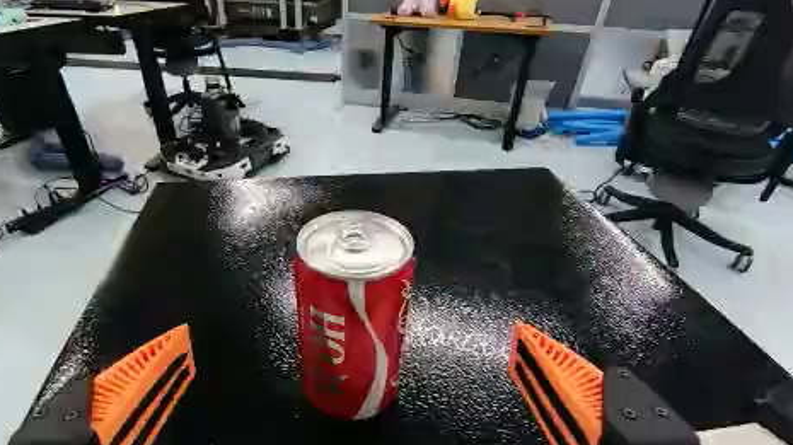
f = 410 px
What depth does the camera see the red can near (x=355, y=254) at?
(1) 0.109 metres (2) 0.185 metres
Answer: 2
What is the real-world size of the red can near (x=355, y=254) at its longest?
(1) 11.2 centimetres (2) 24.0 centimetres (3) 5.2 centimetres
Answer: 1
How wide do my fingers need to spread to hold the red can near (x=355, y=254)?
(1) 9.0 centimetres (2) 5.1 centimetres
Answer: 2
